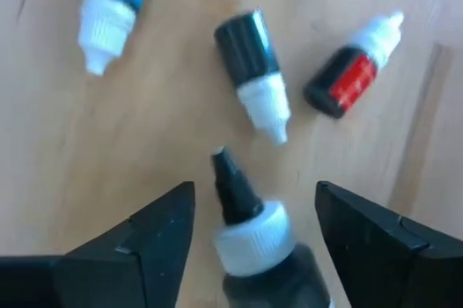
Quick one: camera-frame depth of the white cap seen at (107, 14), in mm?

95 mm.

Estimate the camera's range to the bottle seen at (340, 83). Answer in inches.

4.1 in.

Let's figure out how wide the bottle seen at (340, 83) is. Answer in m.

0.016 m.

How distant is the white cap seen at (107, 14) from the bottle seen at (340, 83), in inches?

3.3 in.

